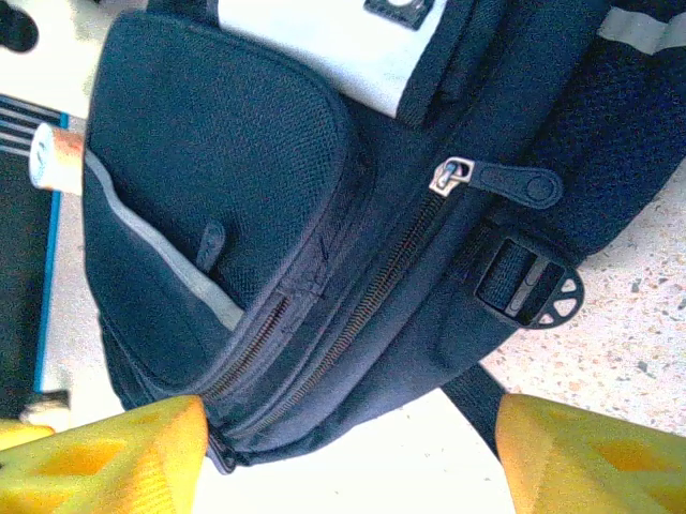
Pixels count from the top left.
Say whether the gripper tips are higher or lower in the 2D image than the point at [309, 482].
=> higher
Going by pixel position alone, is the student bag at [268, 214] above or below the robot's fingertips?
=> above
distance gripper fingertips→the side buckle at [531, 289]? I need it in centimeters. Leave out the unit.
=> 9.1
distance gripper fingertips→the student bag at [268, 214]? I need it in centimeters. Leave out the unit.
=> 9.2
